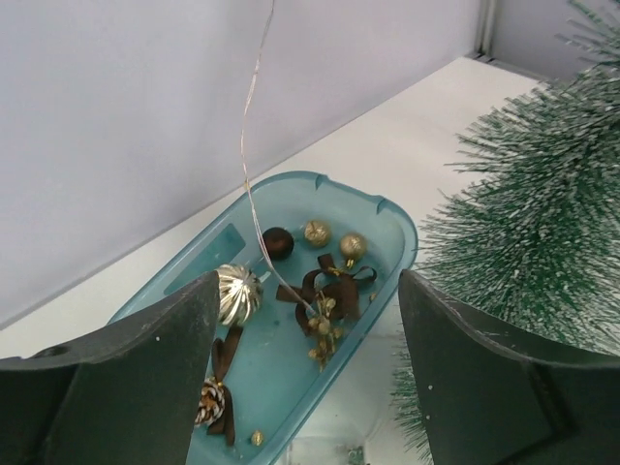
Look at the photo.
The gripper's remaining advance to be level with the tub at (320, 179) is 306 millimeters.
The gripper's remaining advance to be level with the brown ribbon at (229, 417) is 25 millimeters.
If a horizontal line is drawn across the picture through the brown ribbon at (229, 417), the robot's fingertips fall above it.
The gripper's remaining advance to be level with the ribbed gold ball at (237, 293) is 148 millimeters.
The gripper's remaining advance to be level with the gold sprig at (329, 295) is 158 millimeters.
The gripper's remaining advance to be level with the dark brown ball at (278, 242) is 239 millimeters.
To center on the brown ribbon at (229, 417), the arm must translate left.
